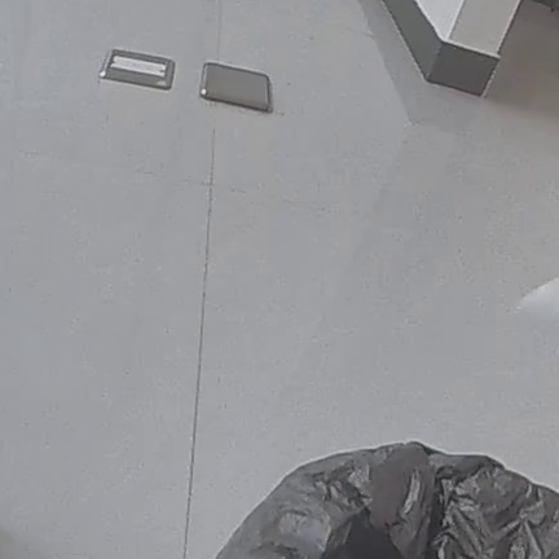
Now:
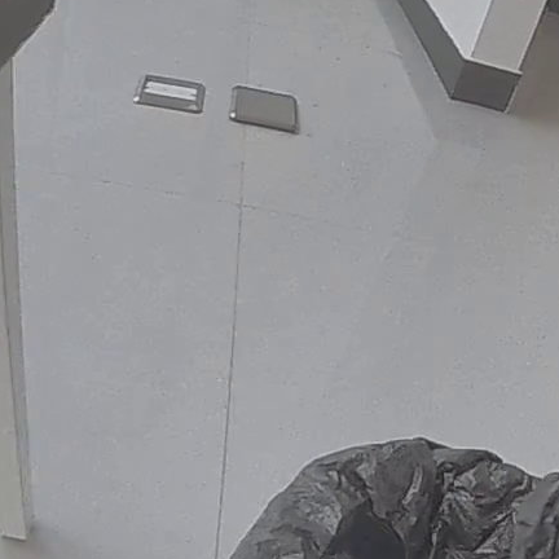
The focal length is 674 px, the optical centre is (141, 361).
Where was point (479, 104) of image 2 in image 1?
[455, 87]
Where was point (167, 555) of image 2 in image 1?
out of view
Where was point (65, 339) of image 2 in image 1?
[23, 327]
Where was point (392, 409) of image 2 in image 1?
[370, 410]
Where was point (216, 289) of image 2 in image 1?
[184, 274]
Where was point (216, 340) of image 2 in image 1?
[184, 329]
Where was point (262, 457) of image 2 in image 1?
[232, 454]
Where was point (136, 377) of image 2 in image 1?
[98, 367]
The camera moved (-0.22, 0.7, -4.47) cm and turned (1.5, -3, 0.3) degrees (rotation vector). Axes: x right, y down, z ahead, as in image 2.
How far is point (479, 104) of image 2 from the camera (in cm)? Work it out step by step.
Match in image 1: (455, 87)
Lens distortion: too large to triangulate
Estimated depth ≈ 136.4 cm
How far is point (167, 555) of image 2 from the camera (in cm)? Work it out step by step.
Match in image 1: out of view, so can't triangulate
Estimated depth ≈ 58.2 cm
